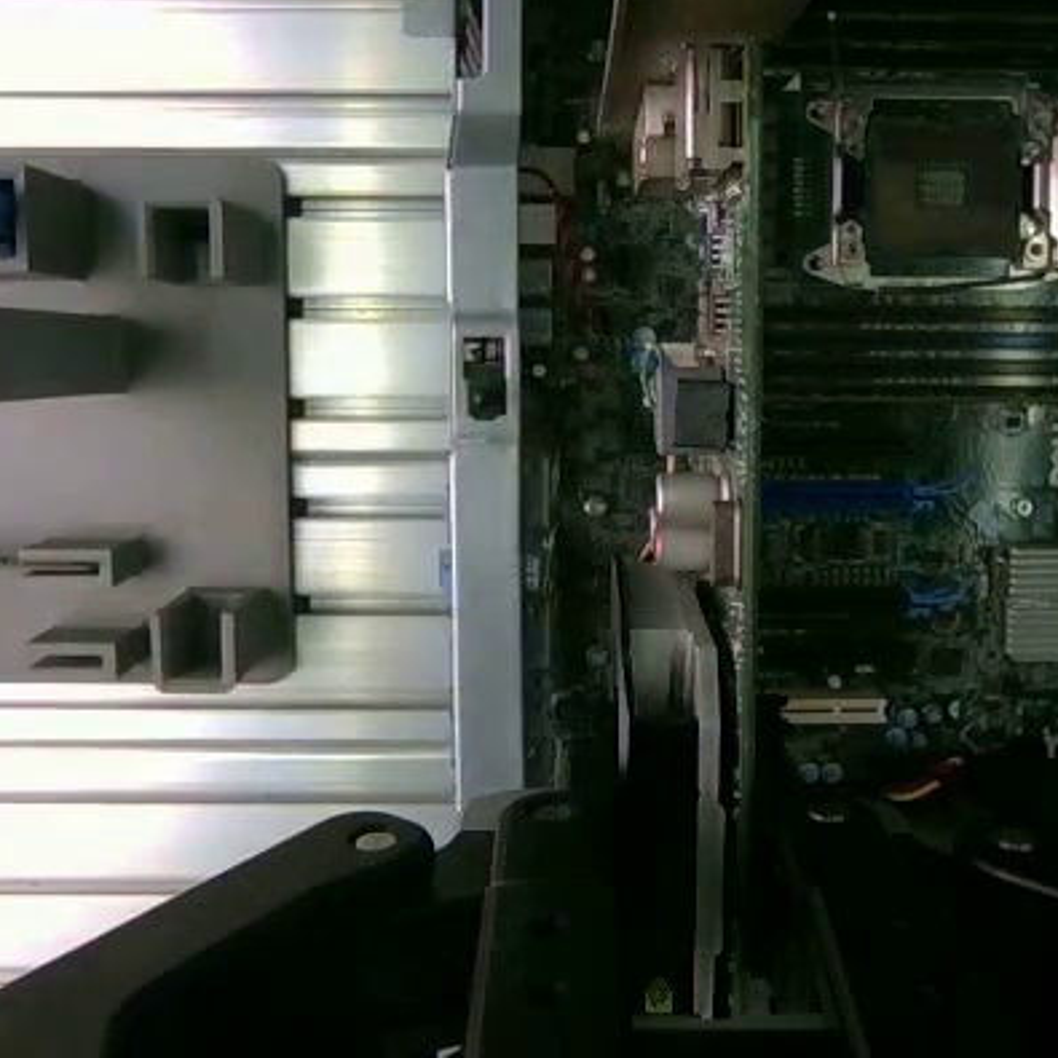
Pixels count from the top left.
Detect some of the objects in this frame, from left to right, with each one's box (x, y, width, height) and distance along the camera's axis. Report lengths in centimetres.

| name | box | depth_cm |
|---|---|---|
| blue plastic part | [761, 479, 201, 38] | 40.4 |
| blue plastic part | [903, 573, 72, 46] | 39.8 |

